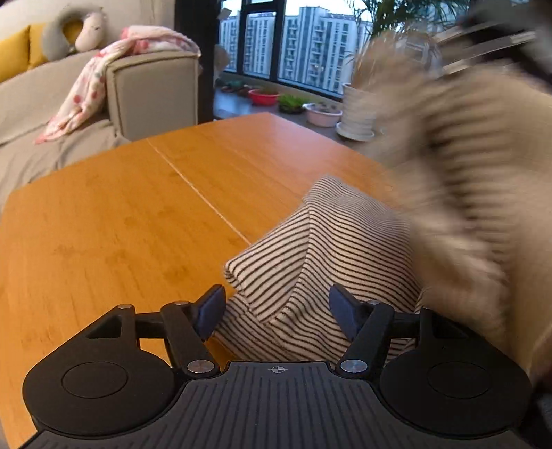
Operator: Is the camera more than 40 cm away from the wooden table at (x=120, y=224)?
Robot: no
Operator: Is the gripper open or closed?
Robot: It's open.
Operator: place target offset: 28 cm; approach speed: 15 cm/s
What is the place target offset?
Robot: 28 cm
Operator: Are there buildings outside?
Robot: Yes, tall buildings are visible outside.
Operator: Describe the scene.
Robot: A black gripper reaches over an orange-brown wooden table with a crumpled, grey-beige striped cloth on it. A blurry, light-coloured shape fills the right side. Behind the table are a beige sofa with a patterned throw, and a balcony with potted plants that looks out on tall buildings.
